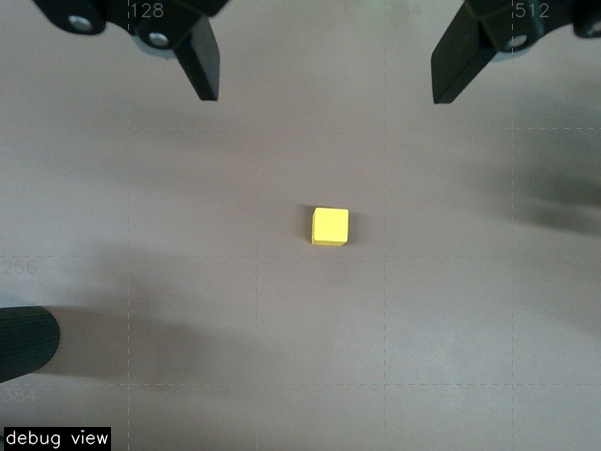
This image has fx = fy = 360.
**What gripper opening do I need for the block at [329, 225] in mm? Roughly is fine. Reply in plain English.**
The block at [329, 225] measures 56 millimeters across.

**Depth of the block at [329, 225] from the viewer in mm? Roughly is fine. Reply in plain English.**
The block at [329, 225] sits 537 millimeters from the camera.

